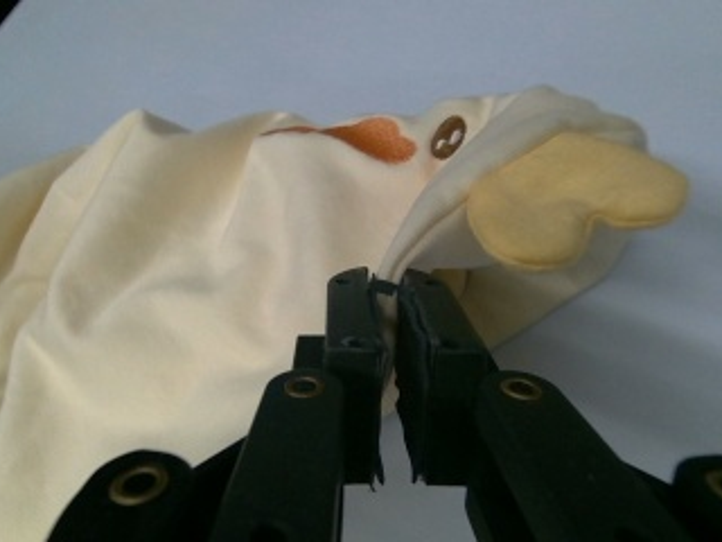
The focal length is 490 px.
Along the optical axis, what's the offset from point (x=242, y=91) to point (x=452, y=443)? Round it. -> approx. -0.20 meters
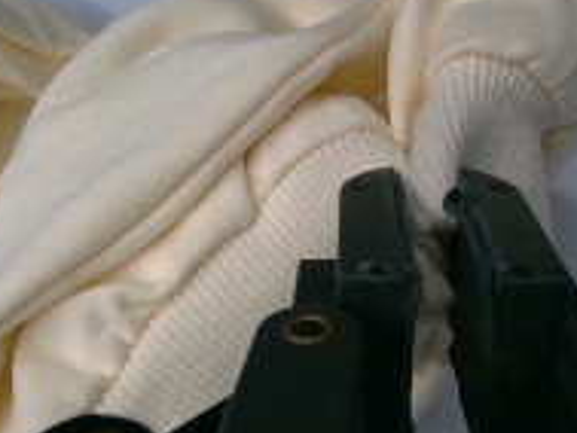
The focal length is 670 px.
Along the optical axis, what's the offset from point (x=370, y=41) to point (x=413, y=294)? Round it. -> approx. -0.05 meters
